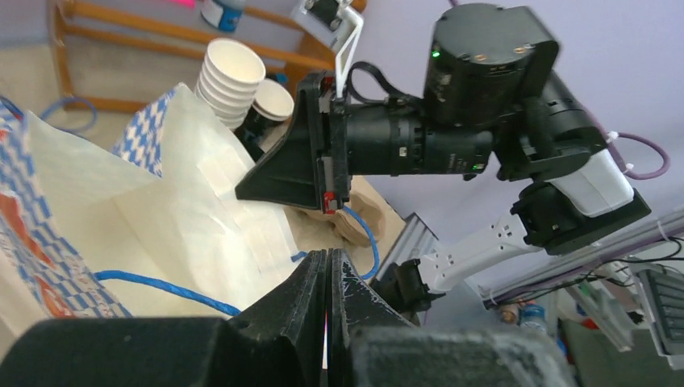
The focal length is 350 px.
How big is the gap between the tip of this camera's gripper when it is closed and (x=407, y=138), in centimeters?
13.1

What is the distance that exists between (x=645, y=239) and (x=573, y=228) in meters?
0.346

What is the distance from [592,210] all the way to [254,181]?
1.239 feet

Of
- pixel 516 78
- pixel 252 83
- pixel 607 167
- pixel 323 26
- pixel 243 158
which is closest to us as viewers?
pixel 516 78

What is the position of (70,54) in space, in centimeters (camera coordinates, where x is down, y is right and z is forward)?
(-24.7, -48.0, 59.4)

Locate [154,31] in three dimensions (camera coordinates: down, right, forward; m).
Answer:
(-0.254, -0.295, 0.525)

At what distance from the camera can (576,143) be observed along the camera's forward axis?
0.807 feet

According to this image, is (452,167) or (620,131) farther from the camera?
(620,131)

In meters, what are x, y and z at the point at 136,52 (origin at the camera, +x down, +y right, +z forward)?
(-0.286, -0.416, 0.677)

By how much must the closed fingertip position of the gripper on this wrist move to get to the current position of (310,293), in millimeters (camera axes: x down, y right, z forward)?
(1, -2, -54)

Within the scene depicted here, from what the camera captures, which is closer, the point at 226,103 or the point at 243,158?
the point at 243,158

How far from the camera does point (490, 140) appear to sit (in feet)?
0.802

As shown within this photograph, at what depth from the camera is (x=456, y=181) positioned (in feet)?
2.738

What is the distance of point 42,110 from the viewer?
1.706ft

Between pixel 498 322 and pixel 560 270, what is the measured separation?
0.737ft

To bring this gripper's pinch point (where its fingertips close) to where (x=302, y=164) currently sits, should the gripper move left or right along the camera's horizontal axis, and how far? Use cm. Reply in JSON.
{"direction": "left", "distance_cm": 2.8}

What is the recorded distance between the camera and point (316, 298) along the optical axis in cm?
10.3

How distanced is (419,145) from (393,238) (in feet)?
2.037

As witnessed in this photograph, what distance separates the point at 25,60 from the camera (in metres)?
0.544

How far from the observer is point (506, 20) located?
198mm

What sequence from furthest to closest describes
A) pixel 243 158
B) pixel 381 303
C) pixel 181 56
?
1. pixel 181 56
2. pixel 243 158
3. pixel 381 303

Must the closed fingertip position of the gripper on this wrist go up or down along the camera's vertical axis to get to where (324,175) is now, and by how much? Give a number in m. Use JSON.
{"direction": "up", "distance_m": 0.041}

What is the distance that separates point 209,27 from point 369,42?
0.342 metres

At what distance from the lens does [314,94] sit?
234 millimetres

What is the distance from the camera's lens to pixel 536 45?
0.190 metres

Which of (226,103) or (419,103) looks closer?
(419,103)

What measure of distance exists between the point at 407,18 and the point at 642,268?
2.248 ft
